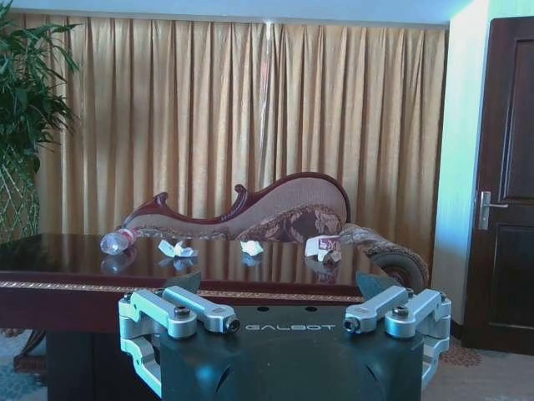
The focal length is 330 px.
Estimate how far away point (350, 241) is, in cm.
162.4
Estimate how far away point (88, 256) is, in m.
0.943
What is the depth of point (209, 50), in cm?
282.8
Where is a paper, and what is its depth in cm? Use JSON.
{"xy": [253, 248], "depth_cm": 100.5}
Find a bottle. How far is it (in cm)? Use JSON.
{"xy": [118, 241], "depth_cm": 95.6}
